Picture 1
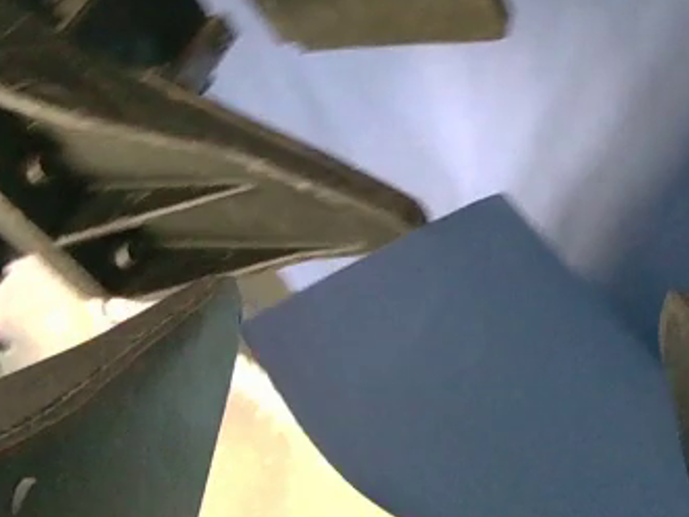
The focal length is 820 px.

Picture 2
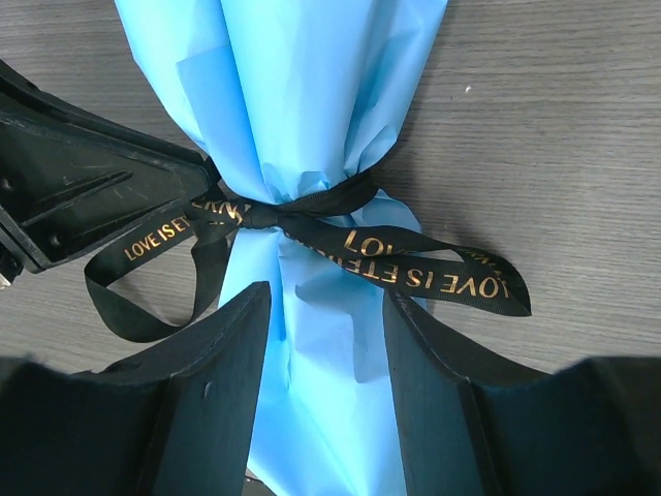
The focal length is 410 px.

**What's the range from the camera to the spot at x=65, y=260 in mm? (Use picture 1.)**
193 mm

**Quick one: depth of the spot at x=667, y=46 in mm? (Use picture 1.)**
225 mm

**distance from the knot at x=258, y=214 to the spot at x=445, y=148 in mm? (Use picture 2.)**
106 mm

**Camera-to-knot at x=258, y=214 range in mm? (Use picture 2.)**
197 mm

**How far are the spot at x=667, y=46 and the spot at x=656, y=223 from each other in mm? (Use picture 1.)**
58 mm

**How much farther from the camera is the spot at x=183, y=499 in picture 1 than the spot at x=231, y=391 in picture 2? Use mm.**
32 mm

